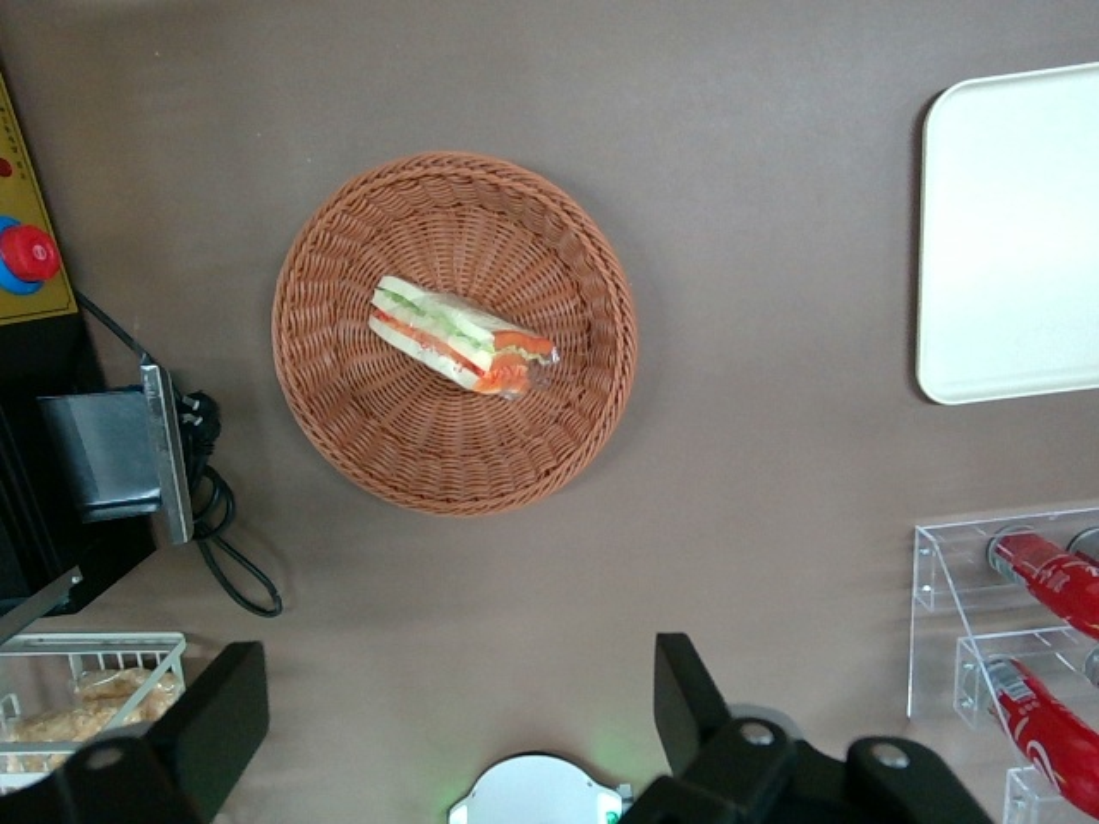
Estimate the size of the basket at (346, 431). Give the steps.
Actual size: about 29.6 cm
Edge pixels: (272, 334), (636, 334)
Apparent size = 636 - 272 = 364 px
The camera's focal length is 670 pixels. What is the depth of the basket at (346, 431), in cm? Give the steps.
Depth = focal length * actual size / apparent size = 670 * 29.6 / 364 = 54.5 cm
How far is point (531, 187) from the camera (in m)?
0.510
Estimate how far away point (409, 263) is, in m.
0.563
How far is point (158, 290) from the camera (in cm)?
57.6
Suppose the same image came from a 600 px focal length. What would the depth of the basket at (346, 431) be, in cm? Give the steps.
Depth = focal length * actual size / apparent size = 600 * 29.6 / 364 = 48.8 cm
